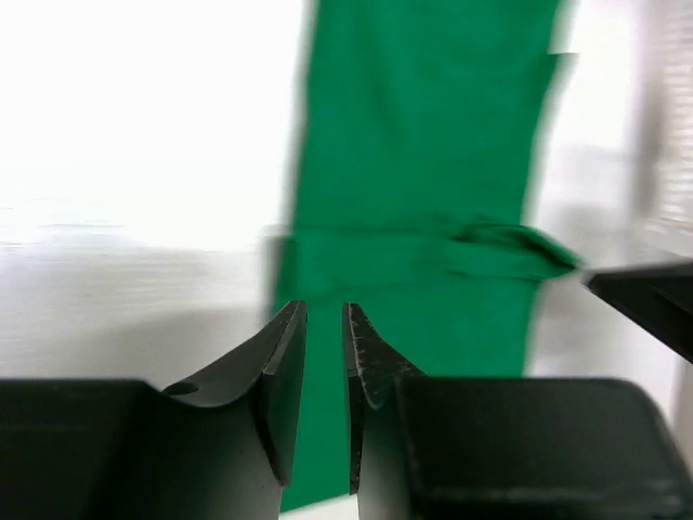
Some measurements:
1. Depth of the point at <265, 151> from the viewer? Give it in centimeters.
22.9 cm.
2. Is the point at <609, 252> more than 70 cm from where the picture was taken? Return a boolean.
False
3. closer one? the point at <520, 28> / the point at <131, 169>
The point at <131, 169>.
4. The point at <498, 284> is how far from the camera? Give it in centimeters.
34.5 cm.
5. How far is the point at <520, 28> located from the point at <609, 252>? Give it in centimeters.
25.5 cm.
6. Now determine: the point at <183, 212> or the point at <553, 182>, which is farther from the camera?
The point at <553, 182>.
